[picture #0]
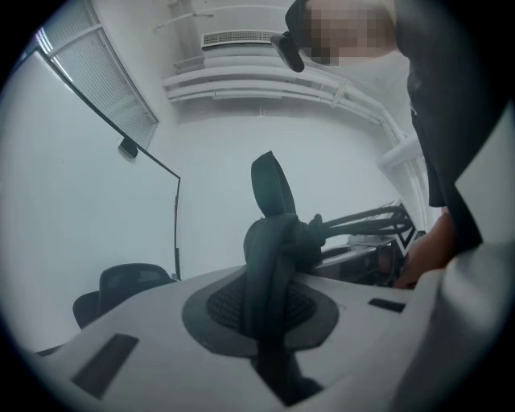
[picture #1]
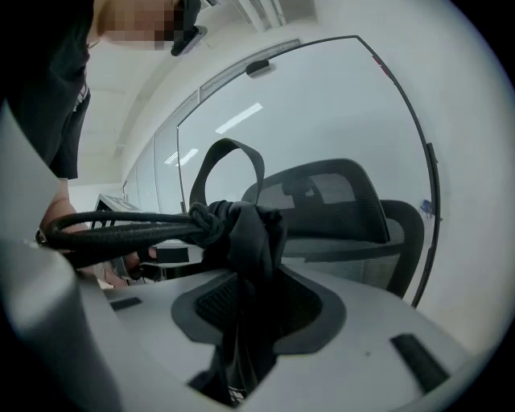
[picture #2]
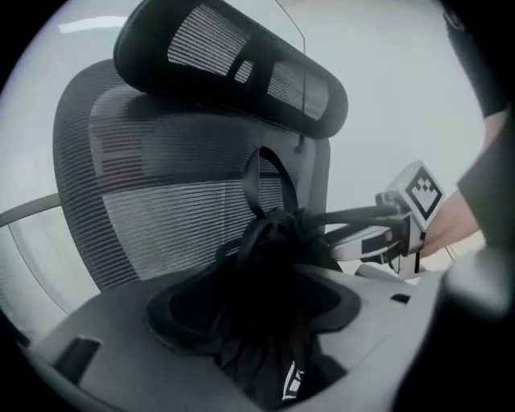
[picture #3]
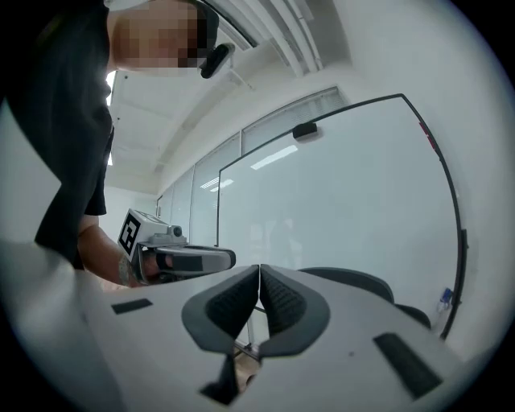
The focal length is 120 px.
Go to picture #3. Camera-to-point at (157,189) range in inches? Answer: 130.0 inches
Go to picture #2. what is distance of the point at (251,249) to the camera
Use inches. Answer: 3.5 inches
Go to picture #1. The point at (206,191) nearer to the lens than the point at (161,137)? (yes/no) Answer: Yes
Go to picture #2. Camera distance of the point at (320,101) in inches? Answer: 7.4 inches
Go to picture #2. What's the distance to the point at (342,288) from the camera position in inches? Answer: 2.0 inches
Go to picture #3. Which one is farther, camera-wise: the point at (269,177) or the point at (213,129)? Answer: The point at (213,129)
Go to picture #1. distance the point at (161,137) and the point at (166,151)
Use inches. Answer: 11.7 inches
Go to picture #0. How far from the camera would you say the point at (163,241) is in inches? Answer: 28.3 inches
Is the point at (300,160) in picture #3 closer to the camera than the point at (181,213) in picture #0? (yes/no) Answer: Yes
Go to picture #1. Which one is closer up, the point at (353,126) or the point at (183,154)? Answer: The point at (353,126)
